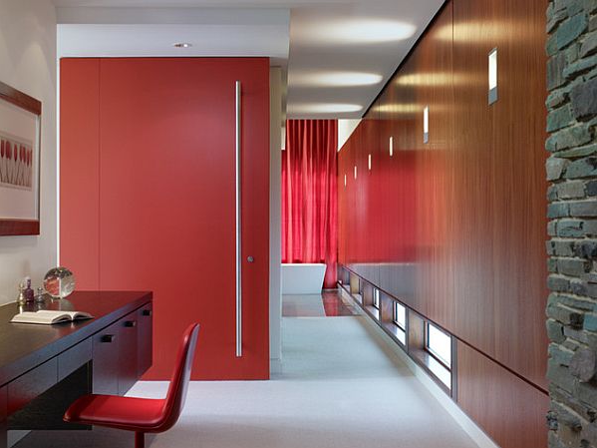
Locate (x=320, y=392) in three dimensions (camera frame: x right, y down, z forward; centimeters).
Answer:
(16, 126, 484)

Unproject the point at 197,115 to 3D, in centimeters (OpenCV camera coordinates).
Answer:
(-80, -86, 515)

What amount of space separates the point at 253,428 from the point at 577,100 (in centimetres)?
272

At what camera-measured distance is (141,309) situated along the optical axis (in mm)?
3728

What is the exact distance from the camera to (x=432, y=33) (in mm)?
4727

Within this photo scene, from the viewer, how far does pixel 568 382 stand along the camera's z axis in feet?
7.55

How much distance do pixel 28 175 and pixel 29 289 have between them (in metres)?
0.64

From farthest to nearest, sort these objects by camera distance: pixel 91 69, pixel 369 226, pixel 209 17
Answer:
pixel 369 226, pixel 91 69, pixel 209 17

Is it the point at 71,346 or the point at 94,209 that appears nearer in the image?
the point at 71,346

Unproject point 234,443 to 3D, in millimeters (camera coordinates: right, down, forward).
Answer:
(-363, 1248, 3681)

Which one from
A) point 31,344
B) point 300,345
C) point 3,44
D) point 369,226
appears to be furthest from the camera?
point 369,226

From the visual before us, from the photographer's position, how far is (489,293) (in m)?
3.42

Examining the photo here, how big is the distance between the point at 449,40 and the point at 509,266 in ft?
5.91

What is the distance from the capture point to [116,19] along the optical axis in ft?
14.0

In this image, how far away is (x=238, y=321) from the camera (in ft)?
16.7

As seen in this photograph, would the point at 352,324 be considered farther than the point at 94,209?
Yes

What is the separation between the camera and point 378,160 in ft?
24.2

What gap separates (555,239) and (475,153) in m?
1.35

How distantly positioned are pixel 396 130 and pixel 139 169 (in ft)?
8.23

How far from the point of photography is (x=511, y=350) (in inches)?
123

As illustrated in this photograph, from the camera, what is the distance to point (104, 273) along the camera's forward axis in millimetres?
5112

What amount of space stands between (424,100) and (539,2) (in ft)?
7.39
